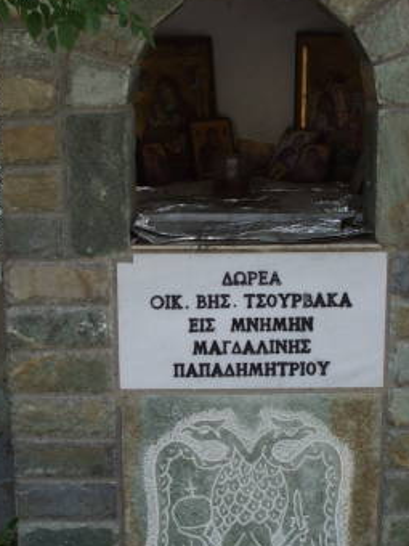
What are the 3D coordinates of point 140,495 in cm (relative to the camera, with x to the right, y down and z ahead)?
(-18, 62, 266)

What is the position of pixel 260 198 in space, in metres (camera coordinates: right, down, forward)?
(0.19, -0.25, 3.24)

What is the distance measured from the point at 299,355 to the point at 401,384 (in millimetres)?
295

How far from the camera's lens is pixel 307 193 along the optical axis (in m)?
3.25

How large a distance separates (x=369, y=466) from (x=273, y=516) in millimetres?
306

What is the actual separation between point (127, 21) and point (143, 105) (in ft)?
4.69

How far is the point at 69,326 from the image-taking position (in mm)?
2557

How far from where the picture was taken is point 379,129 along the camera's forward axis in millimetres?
2449

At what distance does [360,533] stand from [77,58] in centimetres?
152

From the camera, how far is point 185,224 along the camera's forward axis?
2772mm

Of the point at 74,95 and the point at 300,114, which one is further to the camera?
the point at 300,114

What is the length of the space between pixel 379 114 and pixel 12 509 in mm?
2396

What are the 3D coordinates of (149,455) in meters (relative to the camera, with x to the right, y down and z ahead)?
(-0.15, 0.51, 2.64)

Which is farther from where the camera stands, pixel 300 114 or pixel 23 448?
pixel 300 114

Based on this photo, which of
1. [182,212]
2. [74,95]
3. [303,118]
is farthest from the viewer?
[303,118]

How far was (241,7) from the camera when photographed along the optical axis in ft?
11.8

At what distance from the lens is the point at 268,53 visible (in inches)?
144

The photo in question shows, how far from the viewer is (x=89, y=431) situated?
8.59 feet

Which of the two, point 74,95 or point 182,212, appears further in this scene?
point 182,212

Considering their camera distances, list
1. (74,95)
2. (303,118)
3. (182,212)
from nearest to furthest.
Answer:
(74,95), (182,212), (303,118)

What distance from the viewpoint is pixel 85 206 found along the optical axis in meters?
2.49

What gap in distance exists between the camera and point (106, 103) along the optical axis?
8.00 ft

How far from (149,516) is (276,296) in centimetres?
72
